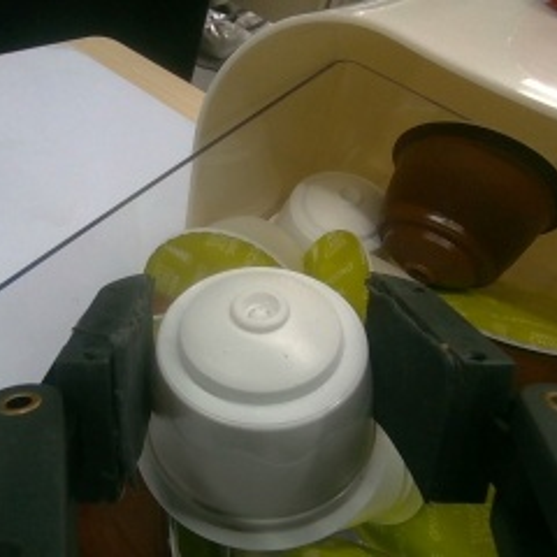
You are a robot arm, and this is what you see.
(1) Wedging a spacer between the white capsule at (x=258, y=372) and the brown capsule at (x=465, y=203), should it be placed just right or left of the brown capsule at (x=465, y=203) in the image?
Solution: Left
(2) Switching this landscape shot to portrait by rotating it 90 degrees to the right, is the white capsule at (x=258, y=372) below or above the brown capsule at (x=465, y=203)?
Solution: Above
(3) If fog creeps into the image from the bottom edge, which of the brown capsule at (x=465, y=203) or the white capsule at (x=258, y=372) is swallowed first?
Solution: The white capsule
